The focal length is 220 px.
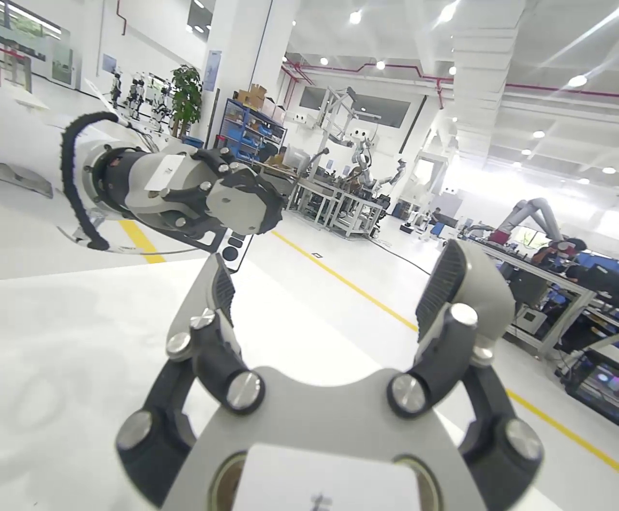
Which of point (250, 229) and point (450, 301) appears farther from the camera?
point (250, 229)

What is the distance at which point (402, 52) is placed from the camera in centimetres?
470.9

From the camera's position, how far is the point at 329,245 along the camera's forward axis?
10.870 feet

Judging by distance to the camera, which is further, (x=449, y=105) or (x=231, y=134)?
(x=449, y=105)

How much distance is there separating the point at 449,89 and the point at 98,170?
679.9 centimetres

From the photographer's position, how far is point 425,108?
18.725 ft

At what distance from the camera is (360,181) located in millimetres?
3985

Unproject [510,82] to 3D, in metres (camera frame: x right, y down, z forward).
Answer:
(3.635, -3.101, 4.281)

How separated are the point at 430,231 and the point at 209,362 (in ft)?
21.804

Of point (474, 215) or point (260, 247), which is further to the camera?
point (474, 215)

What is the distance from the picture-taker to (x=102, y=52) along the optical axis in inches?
183.02

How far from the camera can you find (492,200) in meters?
5.541

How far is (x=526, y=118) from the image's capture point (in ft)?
15.465

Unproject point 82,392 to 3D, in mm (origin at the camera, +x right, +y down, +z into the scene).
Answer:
(-261, 163, 227)

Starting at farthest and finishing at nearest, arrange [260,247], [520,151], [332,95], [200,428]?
[520,151] > [332,95] > [260,247] > [200,428]

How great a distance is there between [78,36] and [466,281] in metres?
7.903

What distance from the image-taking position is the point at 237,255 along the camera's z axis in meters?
0.260

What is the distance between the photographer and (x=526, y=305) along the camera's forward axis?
2475 mm

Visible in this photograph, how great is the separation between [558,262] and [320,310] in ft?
9.307

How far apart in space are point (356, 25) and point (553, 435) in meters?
6.746

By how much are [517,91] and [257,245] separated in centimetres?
574.1

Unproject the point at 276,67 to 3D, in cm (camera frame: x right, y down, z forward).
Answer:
(-110.4, -365.4, 458.2)

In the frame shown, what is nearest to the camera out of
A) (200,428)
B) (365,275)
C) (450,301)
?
(450,301)
